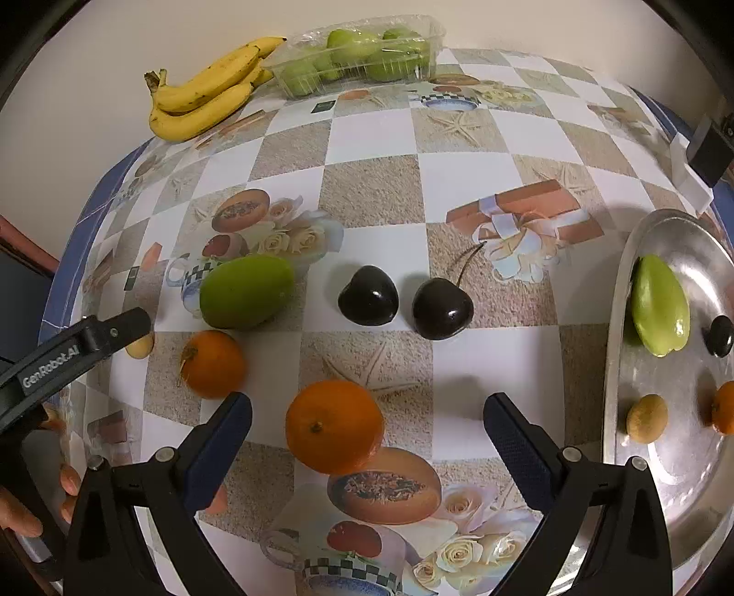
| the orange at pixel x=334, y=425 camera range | 95 millimeters |
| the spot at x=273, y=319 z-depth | 150 millimeters |
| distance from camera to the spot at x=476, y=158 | 156 millimeters |
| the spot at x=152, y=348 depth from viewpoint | 165 millimeters |
